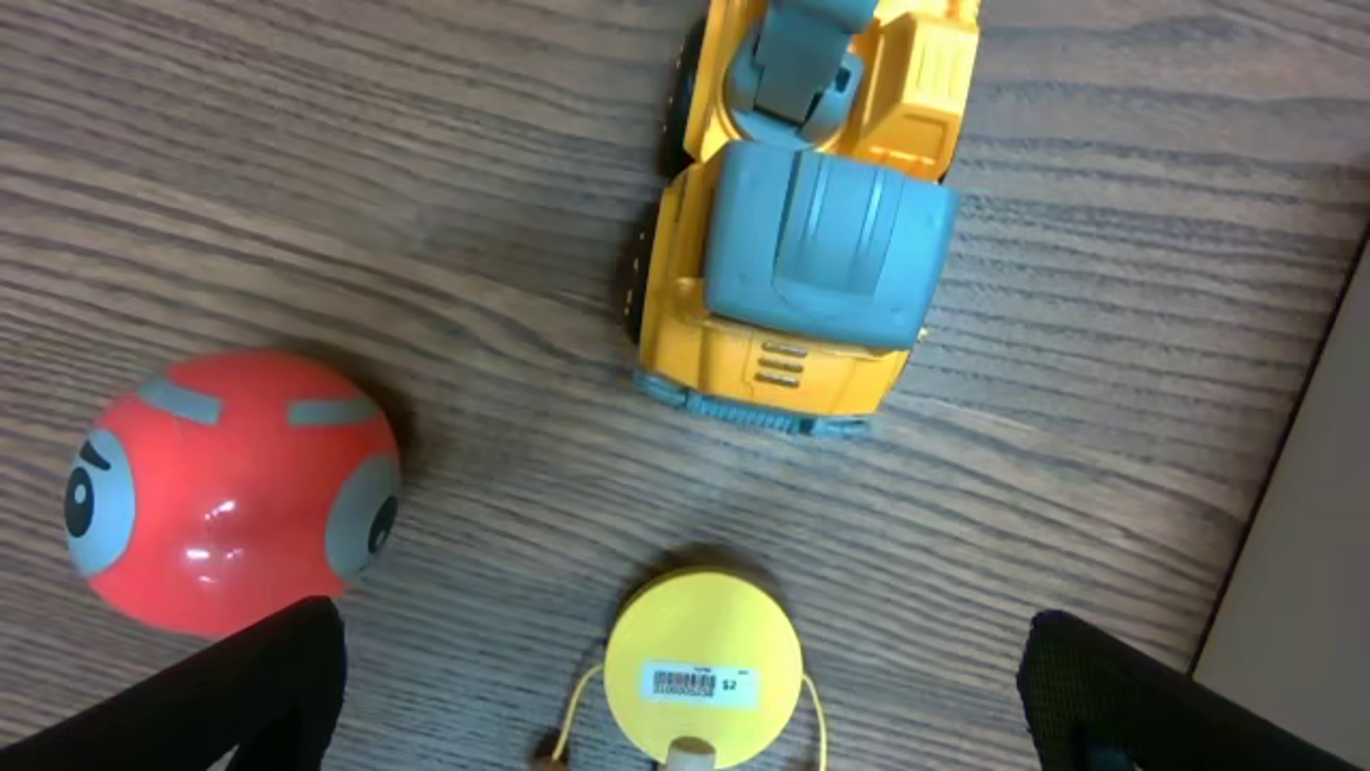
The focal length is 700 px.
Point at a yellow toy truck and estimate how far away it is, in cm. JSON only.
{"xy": [805, 215], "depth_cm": 11.1}
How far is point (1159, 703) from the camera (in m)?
0.07
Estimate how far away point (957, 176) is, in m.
0.18
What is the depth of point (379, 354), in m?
0.17
